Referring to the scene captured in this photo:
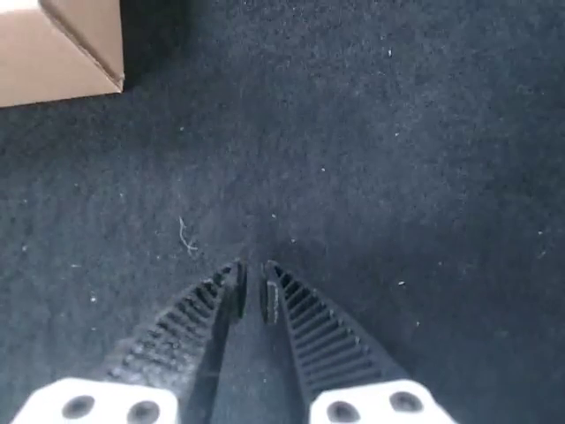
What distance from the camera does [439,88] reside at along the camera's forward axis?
0.521 feet

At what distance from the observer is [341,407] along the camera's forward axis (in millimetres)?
77

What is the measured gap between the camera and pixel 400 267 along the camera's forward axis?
0.15 m

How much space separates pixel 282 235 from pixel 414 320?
0.193 feet

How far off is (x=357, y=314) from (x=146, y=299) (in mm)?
81

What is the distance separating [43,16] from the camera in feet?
0.37

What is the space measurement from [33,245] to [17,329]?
33 mm

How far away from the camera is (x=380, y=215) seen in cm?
15.5

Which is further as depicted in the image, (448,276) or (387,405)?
(448,276)

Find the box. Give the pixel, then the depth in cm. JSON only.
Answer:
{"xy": [62, 45], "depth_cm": 12.8}

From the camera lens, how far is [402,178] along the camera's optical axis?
15.6cm

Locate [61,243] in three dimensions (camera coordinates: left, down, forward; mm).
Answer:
(85, 14, 159)

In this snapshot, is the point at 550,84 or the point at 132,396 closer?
the point at 132,396

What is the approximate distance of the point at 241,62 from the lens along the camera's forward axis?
16.5cm

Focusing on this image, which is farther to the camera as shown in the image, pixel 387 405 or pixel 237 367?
pixel 237 367

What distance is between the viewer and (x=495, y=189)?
154mm

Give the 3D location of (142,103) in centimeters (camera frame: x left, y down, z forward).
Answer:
(5.5, -4.3, 16.4)

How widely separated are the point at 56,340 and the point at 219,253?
71 mm
